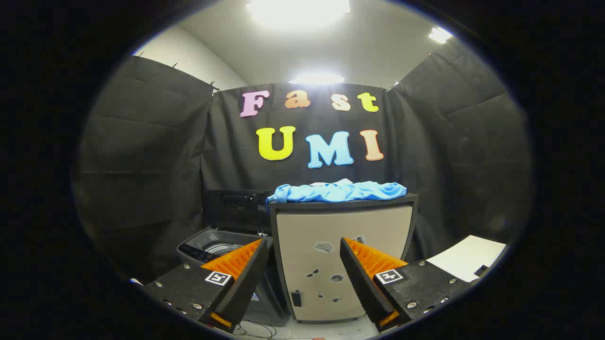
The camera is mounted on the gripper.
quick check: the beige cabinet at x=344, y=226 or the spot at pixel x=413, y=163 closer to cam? beige cabinet at x=344, y=226
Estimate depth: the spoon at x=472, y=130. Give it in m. Can't see any spoon
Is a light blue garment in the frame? Yes
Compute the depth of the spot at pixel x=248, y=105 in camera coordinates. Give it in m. 1.222
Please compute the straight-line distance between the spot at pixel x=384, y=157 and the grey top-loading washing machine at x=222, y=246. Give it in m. 1.311
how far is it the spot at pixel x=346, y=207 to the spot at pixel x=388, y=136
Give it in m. 1.112
